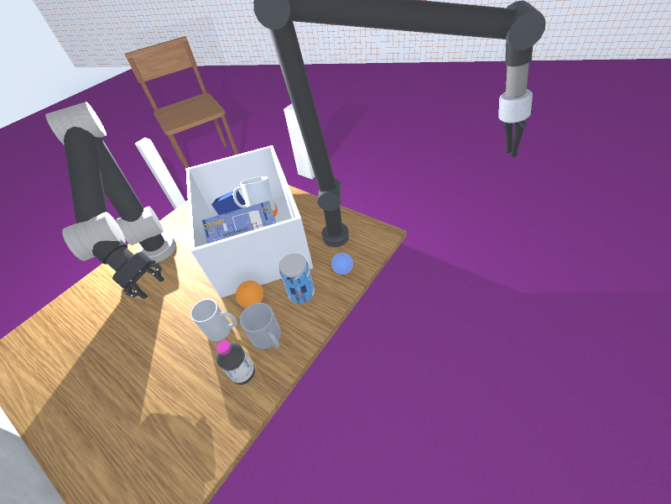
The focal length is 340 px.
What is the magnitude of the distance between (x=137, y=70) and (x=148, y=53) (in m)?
0.135

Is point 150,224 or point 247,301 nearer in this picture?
point 247,301

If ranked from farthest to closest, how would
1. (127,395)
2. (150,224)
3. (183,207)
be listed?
1. (183,207)
2. (150,224)
3. (127,395)

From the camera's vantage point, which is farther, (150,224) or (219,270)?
(150,224)

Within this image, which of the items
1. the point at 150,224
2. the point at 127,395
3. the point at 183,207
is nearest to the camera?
the point at 127,395

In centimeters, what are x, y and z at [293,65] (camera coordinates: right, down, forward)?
(-8.9, -39.8, 73.9)

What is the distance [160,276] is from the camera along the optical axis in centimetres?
92.1

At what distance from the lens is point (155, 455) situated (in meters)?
0.789

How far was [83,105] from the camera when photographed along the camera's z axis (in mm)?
942

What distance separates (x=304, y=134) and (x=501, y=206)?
1.749 meters

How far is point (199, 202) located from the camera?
45.19 inches

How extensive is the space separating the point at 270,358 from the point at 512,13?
0.947 meters

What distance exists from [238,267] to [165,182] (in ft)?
4.475

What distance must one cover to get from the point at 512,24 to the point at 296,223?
2.111 ft

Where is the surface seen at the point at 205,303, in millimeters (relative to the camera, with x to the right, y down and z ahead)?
(-353, 141, 940)

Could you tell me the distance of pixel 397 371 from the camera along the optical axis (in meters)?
1.571

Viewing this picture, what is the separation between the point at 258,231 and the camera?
92.2cm

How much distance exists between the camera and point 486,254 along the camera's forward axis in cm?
195.7

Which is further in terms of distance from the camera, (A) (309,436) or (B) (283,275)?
(A) (309,436)

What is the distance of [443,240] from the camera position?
80.91 inches

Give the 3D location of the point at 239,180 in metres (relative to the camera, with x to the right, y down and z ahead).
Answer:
(-0.345, -0.258, 1.239)

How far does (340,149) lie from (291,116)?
644 mm

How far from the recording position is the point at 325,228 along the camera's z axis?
1166mm
